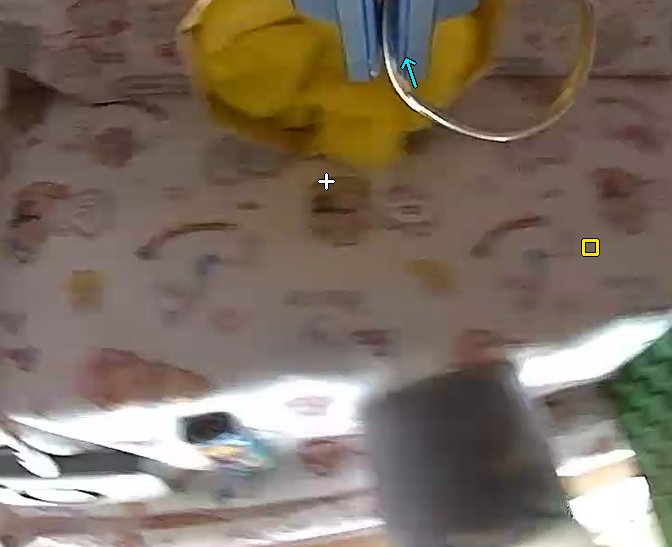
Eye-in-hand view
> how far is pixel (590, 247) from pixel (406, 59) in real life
approximately 159 millimeters
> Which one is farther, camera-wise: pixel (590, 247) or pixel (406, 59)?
pixel (590, 247)
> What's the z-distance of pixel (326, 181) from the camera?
approximately 237 millimeters
